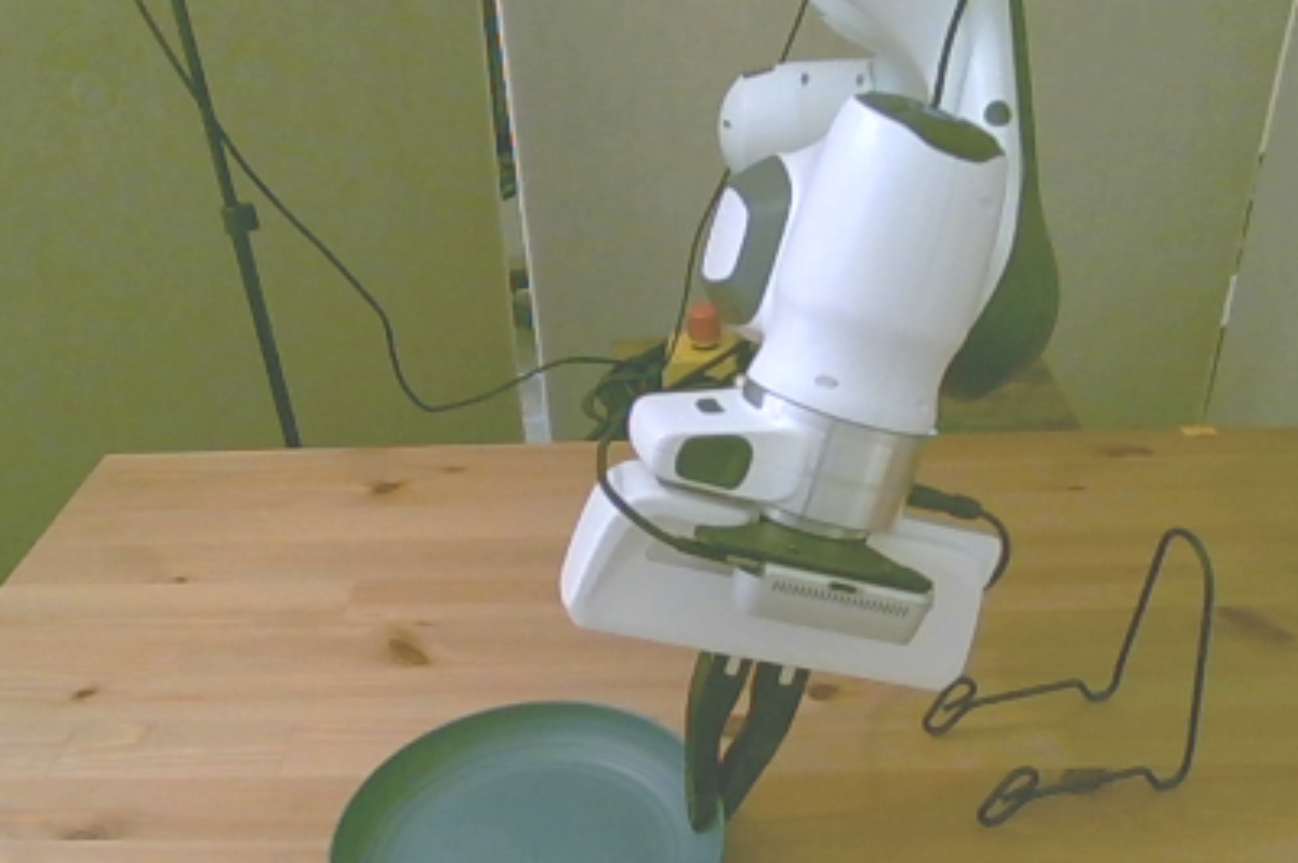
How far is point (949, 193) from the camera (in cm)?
50.8
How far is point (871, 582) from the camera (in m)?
0.59
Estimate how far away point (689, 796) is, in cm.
62.6
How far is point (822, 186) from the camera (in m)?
0.53
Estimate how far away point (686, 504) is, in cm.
54.8
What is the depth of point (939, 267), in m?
0.52
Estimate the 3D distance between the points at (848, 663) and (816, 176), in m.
0.22
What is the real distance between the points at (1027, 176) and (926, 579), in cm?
22.1
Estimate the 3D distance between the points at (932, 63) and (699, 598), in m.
0.33
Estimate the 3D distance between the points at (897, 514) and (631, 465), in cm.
11.9
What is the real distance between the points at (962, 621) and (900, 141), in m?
0.23
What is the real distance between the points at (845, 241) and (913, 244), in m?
0.03
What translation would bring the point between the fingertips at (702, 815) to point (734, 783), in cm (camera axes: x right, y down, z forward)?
1.5, -1.9, -1.6
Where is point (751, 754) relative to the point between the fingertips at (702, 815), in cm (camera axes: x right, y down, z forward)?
2.3, -3.4, -2.0
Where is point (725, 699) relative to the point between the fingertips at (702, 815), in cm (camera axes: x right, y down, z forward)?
1.0, -6.3, -3.4
